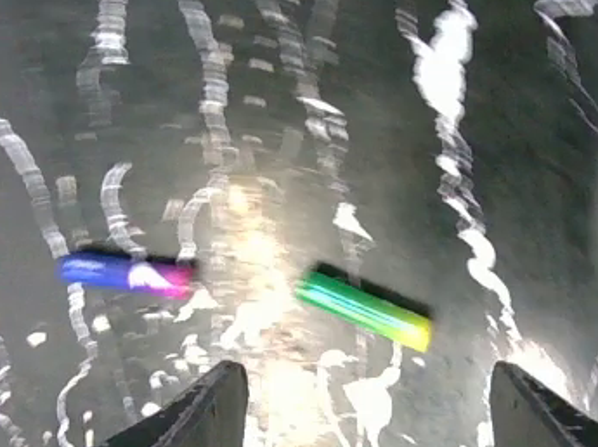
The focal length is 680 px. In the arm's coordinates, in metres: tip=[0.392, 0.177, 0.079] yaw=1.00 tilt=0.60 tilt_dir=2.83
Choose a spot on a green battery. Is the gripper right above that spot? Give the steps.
Green battery: at (404, 328)
Where the gripper would land: (412, 290)
Offset right in the picture ≈ -0.001 m
Offset up in the picture ≈ -0.010 m
Picture right, in the arm's axes = (cos(yaw), sin(yaw)) = (cos(1.00), sin(1.00)) = (0.540, 0.841)
Picture up, in the arm's axes = (-sin(yaw), cos(yaw)) = (-0.841, 0.540)
Move = offset right · picture right + offset up · picture up = -0.001 · (0.540, 0.841) + (-0.010) · (-0.841, 0.540) = (0.008, -0.006) m
New position = tip + move = (0.392, 0.177) + (0.008, -0.006) = (0.400, 0.171) m
Distance to move = √(0.008² + (-0.006)²) = 0.010 m
Lined up (within 0.02 m)? 0.010 < 0.02, so yes
